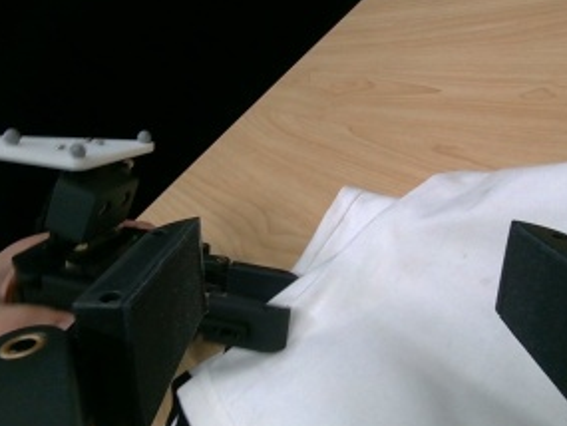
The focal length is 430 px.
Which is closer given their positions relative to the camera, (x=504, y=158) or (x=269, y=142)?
(x=504, y=158)

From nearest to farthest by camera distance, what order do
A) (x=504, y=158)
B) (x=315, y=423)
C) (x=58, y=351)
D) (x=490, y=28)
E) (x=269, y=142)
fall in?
1. (x=58, y=351)
2. (x=315, y=423)
3. (x=504, y=158)
4. (x=490, y=28)
5. (x=269, y=142)

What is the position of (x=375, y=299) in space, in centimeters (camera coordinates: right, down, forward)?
(4.3, 4.0, 20.0)

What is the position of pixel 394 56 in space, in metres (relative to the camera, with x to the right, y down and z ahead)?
(0.102, -0.143, 0.389)

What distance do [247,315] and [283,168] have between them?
187 mm

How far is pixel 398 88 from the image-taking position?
35.1cm

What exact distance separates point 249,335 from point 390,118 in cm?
20.4

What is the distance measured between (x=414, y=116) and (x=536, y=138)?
95 millimetres

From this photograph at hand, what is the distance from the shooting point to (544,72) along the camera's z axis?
0.874ft

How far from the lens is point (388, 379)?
0.170m

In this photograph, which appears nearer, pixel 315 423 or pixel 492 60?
pixel 315 423

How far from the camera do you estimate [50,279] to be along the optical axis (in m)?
0.206

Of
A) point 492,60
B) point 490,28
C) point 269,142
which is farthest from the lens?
point 269,142

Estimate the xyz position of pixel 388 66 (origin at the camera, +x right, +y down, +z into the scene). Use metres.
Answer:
(0.095, -0.132, 0.384)

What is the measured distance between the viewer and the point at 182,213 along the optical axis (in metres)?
0.415

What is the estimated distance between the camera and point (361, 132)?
13.32 inches

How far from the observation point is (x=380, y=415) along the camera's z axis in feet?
0.530

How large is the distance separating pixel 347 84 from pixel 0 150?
0.287 meters

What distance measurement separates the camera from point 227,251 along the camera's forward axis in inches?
13.02

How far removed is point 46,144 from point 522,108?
0.882 ft

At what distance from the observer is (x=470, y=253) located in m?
0.180

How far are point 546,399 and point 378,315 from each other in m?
0.074

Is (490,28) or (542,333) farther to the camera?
(490,28)
